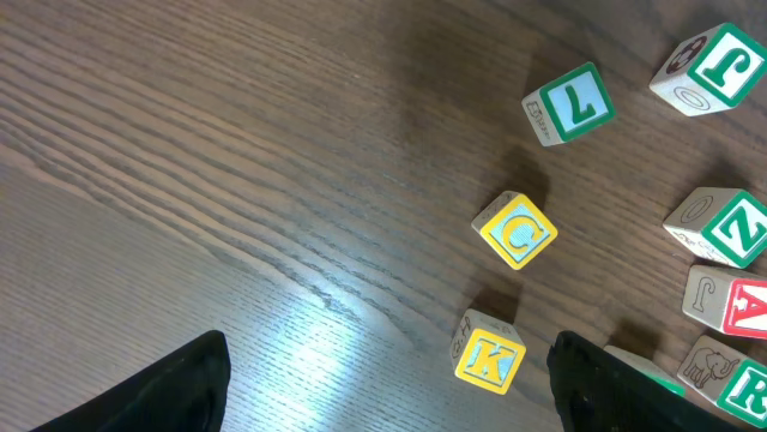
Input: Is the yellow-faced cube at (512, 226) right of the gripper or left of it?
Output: Right
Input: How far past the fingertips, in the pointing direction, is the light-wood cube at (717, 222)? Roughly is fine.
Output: 10 cm
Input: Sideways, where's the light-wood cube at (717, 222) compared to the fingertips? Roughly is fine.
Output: Right: 17 cm
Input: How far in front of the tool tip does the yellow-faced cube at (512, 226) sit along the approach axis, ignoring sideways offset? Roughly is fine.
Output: 11 cm
